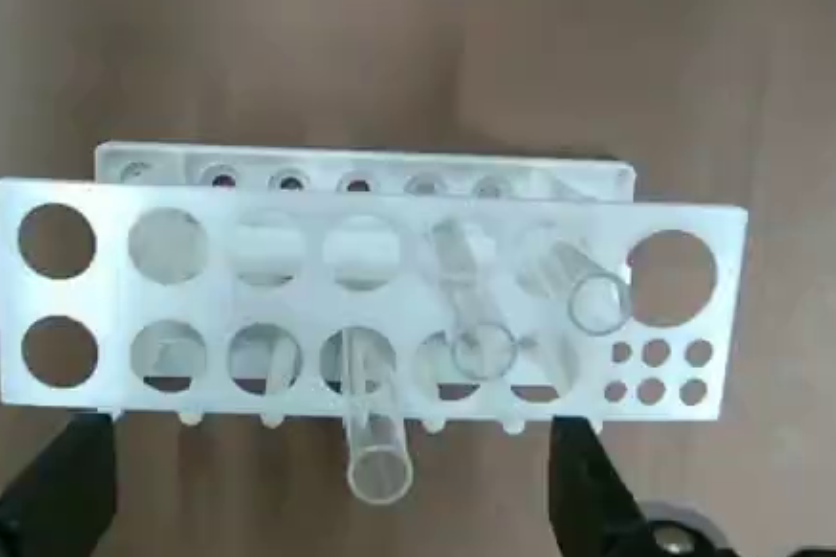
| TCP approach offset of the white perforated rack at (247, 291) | 0.06 m |
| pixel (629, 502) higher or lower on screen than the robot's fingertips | lower |
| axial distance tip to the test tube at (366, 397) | 0.05 m |
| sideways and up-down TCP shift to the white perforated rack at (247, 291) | left: 0.03 m and up: 0.01 m |
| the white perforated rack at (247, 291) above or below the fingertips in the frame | above |
